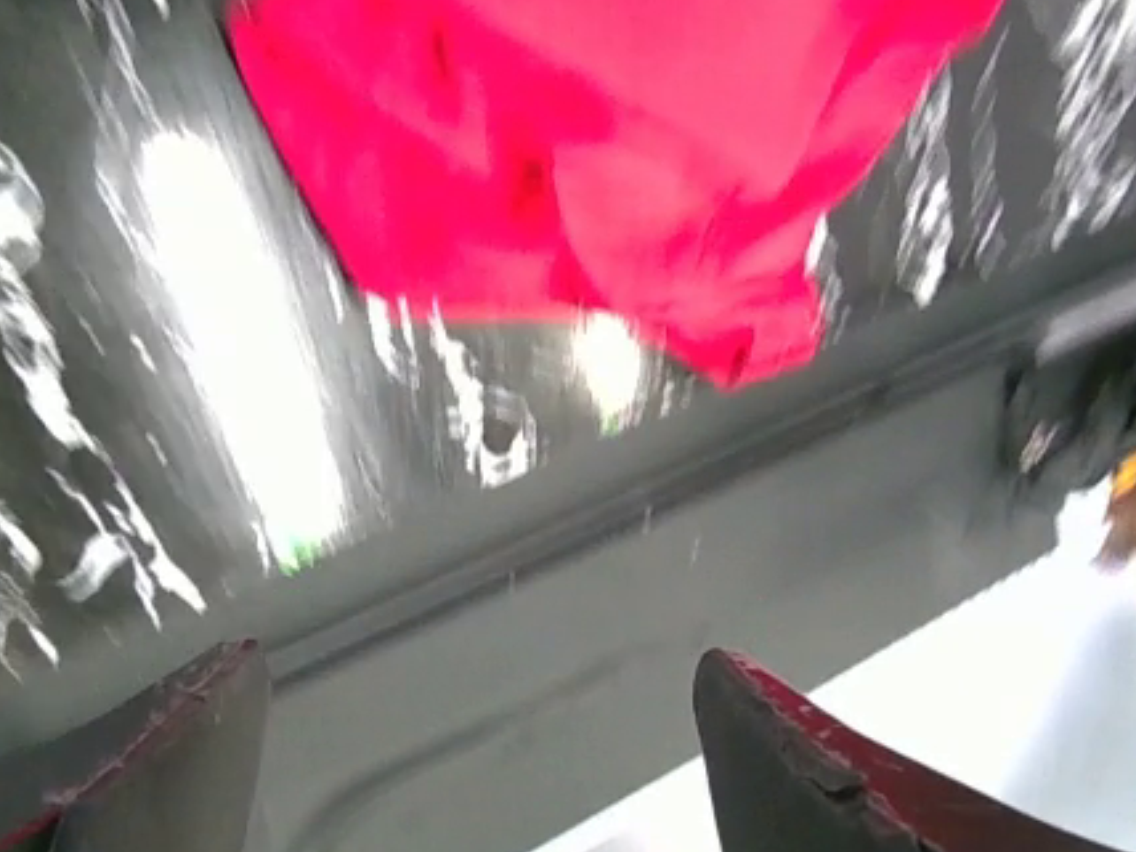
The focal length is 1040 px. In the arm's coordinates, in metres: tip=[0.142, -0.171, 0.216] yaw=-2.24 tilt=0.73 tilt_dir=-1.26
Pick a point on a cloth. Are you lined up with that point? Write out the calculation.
Cloth: at (582, 99)
Spot straight below the gripper: (194, 431)
Gap right in the image ~ 0.119 m
Gap up in the image ~ 0.103 m
Image right, in the arm's axes = (cos(yaw), sin(yaw)) = (cos(-2.24), sin(-2.24)) = (-0.620, -0.784)
Image up, in the arm's axes = (-sin(yaw), cos(yaw)) = (0.784, -0.620)
Move = gap right * image right + gap up * image up = 0.119 * (-0.620, -0.784) + 0.103 * (0.784, -0.620) = (0.007, -0.157) m
Target = tip + move = (0.142, -0.171) + (0.007, -0.157) = (0.149, -0.328) m
Length of the move = sqrt(0.007**2 + (-0.157)**2) = 0.157 m
Lined up (within 0.02 m)? 0.157 >= 0.02, so no
